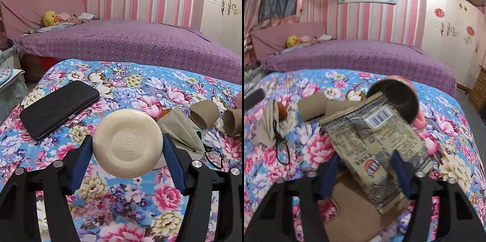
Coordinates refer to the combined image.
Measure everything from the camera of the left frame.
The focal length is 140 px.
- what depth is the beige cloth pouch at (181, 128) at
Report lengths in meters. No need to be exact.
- about 0.18 meters
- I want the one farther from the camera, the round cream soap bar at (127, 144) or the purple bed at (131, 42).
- the purple bed
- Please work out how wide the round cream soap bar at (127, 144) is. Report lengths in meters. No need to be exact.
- about 0.06 meters
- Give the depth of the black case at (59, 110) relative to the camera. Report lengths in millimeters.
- about 219 millimeters
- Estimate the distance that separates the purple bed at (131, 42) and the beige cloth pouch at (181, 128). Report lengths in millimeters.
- about 793 millimeters
